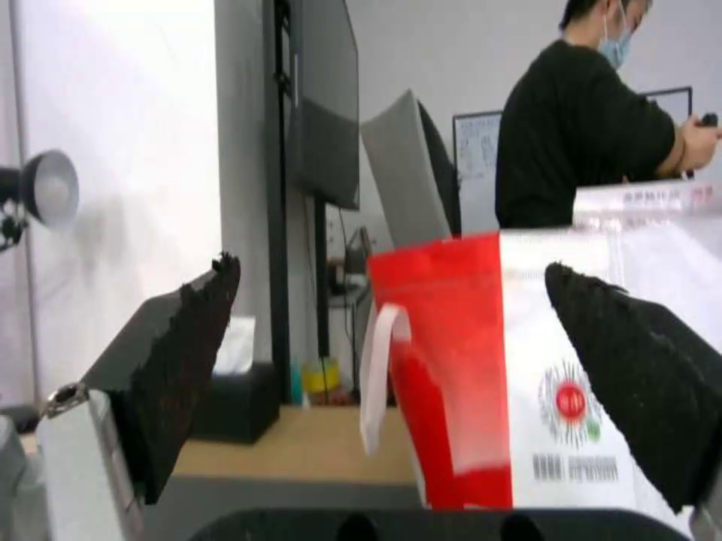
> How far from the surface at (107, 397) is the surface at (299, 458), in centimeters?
62.2 centimeters.
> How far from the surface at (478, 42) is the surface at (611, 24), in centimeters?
177.6 centimeters.
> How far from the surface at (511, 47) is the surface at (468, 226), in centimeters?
105.7 centimeters.
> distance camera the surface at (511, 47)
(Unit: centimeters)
270.5 centimeters.
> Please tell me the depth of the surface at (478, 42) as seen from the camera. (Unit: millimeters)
2764 millimeters.
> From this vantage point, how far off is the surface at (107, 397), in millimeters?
67 millimeters.
